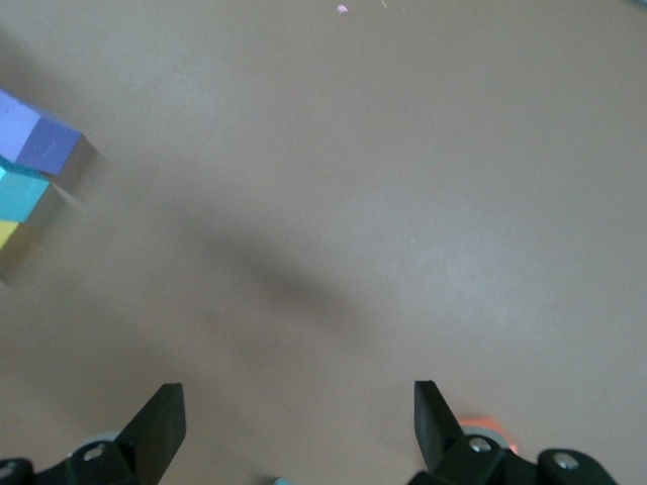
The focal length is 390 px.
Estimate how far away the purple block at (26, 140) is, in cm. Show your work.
True size ≈ 6.4 cm
Edges: (15, 163), (41, 110)
Apparent size = √((41 − 15)² + (163 − 110)²) = 59 px
Distance from the camera = focal length × true size / apparent size = 390 × 6.4 / 59 = 42.3 cm
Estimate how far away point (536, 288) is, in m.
0.395
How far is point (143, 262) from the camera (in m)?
0.451
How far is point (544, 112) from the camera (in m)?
0.400
